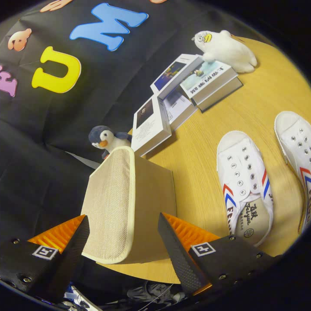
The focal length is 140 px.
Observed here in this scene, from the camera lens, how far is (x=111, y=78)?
634 mm

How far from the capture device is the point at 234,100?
12.13 inches

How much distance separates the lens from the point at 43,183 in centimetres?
69.2

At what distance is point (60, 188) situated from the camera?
2.538 ft

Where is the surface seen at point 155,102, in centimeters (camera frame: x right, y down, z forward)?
(0.8, -24.4, 53.4)

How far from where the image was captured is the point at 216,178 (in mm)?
281

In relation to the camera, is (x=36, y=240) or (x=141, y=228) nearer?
(x=36, y=240)

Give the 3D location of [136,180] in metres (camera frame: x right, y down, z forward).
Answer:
(-0.032, 0.049, 0.241)

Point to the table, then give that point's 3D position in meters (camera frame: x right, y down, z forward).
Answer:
(200, 142), at (0.120, -0.038, 0.360)

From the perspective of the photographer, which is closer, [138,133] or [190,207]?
[190,207]

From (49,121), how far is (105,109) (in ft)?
1.39

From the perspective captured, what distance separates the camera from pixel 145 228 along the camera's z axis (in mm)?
199

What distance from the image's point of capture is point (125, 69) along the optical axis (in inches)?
23.76

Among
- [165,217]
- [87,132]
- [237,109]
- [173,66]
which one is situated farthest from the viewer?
[87,132]

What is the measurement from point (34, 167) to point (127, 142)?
70.4cm

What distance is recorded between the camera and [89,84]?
636 millimetres

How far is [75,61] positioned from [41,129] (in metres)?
0.63

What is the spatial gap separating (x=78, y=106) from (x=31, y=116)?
0.40 meters
